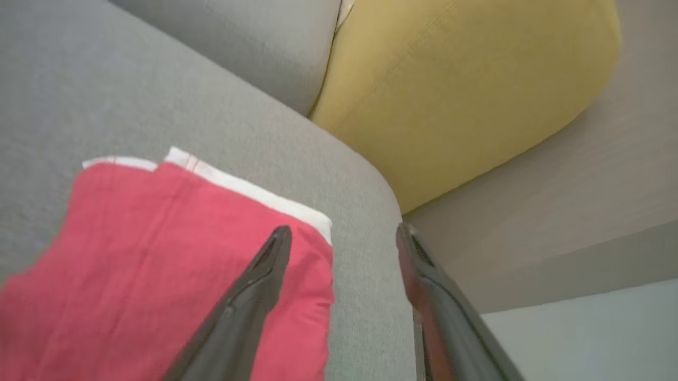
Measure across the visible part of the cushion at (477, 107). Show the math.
Actual size: about 43.6 cm
Edge pixels: (313, 107), (587, 107)
Apparent size = 587 - 313 = 274 px
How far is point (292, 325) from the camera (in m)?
0.170
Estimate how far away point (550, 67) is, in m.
0.319
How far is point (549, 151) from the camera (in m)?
0.414
